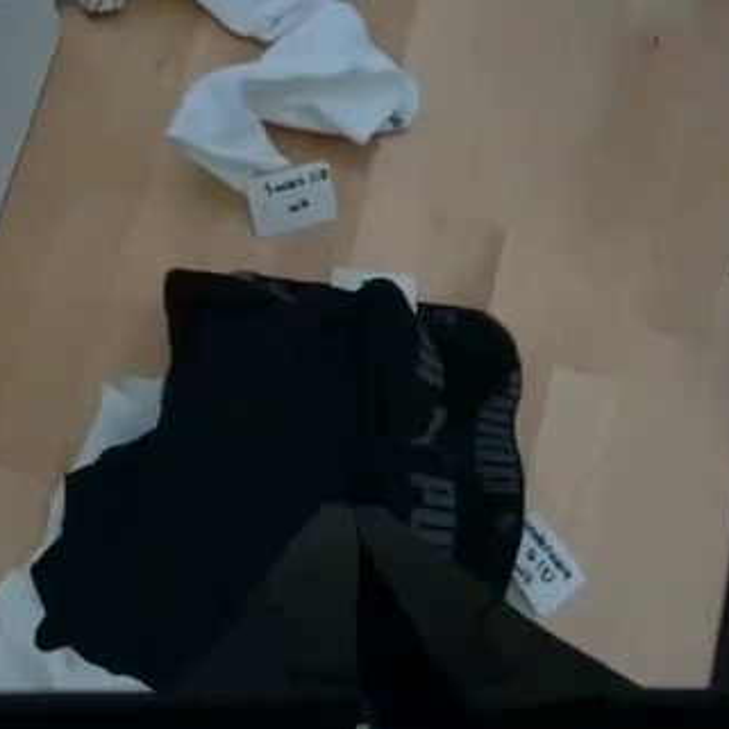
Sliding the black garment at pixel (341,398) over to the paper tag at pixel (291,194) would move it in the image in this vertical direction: up.
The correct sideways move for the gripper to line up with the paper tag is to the left.
